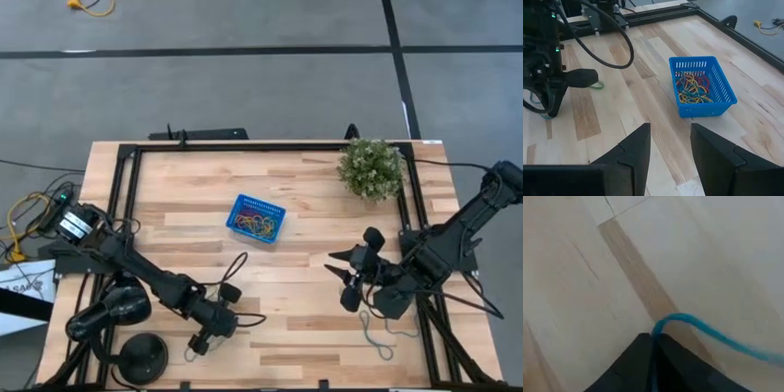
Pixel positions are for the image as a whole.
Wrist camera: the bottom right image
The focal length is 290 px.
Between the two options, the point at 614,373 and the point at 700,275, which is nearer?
the point at 614,373

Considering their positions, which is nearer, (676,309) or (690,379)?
(690,379)

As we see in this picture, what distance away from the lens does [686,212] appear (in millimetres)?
114

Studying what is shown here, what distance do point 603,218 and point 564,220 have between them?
1.5 cm

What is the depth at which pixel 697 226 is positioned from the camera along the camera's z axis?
113 mm

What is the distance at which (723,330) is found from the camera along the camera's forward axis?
108mm

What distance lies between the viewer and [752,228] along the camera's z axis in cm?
11.4

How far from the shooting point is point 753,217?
0.115 meters

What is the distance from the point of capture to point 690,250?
11.2 centimetres

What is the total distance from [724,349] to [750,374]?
1.3cm

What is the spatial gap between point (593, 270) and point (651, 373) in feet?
0.160

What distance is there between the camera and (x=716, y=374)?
2.90 inches

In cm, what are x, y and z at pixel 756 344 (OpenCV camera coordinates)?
(3.8, 1.8, 10.8)

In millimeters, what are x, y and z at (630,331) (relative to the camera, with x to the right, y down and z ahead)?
(-9, 14, 106)

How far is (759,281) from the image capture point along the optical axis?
111 mm

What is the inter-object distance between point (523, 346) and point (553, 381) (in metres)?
0.017
